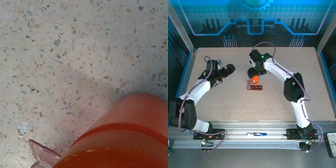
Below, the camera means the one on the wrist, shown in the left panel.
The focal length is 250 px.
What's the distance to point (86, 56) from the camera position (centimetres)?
18.0
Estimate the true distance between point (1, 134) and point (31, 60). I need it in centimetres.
6.4
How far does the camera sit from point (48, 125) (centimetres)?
19.3
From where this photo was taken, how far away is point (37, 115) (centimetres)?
19.5
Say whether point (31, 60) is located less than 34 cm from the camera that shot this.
yes
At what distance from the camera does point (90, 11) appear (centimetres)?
17.7
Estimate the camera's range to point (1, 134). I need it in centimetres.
20.5
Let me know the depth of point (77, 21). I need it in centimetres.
18.0
